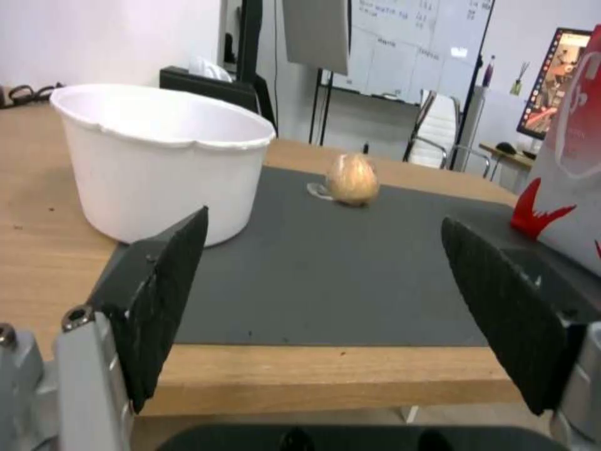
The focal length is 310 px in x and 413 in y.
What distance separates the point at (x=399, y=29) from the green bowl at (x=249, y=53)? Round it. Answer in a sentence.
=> I don't see a green bowl.
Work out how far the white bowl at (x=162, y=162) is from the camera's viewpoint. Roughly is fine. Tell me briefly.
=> Looks like 258 mm.
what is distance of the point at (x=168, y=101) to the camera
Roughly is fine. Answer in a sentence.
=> Its depth is about 425 mm.
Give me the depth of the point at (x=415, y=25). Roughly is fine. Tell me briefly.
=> About 2736 mm.
